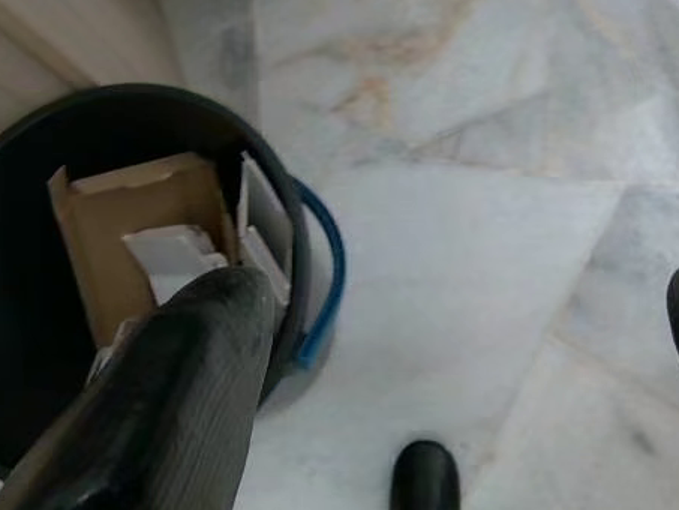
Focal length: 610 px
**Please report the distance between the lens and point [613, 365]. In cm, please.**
around 60.7 cm

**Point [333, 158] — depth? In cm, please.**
around 71.6 cm

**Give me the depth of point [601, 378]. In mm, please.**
around 607 mm

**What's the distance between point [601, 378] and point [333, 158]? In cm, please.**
around 38.1 cm

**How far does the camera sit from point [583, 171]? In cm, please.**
around 65.7 cm

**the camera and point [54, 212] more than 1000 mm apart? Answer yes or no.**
no

